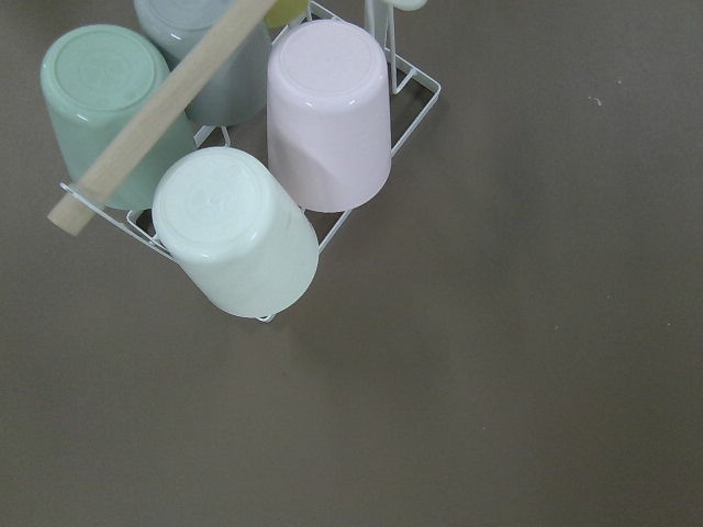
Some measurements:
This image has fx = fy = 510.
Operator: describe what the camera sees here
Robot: Several upside-down pastel cups sit on a white wire rack with a wooden rod across it, on a plain brownish-grey surface.
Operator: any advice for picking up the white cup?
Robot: Grip it gently around the sides and lift it straight off the rack without bumping the neighbouring cups.
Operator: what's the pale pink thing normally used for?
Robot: holding drinks
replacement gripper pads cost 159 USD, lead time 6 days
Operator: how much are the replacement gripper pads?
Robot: 159 USD
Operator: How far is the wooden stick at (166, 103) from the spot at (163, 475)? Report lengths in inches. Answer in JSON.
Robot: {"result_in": 10.1}
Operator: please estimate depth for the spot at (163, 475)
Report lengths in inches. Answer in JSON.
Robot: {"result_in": 13.9}
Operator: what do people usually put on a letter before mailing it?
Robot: a postage stamp
